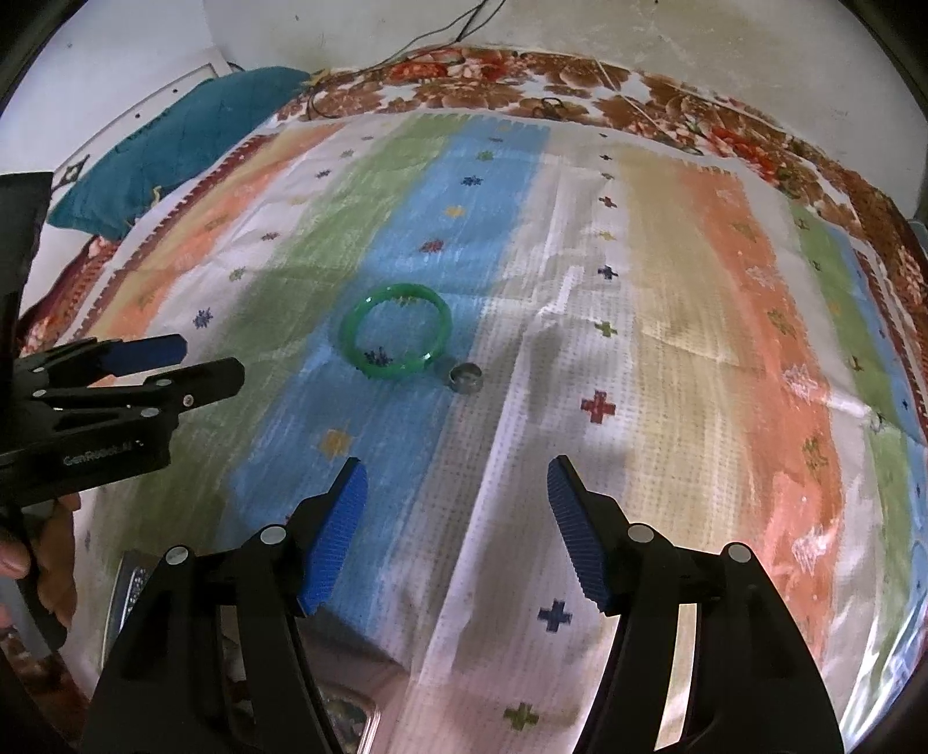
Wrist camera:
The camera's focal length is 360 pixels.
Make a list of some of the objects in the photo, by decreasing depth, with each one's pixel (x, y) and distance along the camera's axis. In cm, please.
1. green bangle: [349, 326], 24.4 cm
2. silver metal ring: [466, 378], 21.0 cm

